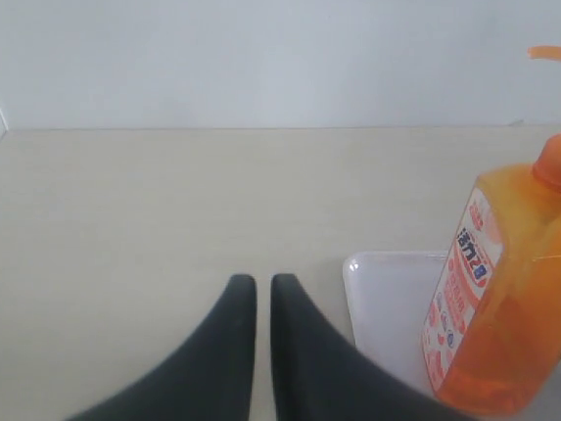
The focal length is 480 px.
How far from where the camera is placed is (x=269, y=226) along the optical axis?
0.59m

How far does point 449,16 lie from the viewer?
0.65 metres

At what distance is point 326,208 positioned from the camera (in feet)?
2.02

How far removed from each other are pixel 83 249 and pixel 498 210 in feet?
1.45

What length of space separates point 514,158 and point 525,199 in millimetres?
440

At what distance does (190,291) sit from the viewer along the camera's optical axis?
0.51m

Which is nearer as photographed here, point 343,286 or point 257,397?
point 257,397

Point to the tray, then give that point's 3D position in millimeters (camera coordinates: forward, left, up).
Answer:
[391, 299], at (501, -113, -91)

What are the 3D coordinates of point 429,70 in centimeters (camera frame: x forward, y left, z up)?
(70.0, -21.4, 20.1)

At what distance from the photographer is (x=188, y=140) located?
74.1 cm

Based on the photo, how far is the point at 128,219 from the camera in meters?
0.60

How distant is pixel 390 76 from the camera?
705 mm

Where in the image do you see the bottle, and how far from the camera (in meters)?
[509,299], 0.322 meters

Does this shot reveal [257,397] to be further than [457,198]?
No

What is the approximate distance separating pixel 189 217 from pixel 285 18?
0.30 m

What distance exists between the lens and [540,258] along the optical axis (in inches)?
11.73

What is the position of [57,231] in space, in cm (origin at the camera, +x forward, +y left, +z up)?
(57.9, 26.9, -2.5)

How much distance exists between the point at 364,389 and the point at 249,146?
67.5 cm

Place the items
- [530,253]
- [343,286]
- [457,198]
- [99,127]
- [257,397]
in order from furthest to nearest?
[99,127] > [457,198] > [343,286] > [257,397] > [530,253]
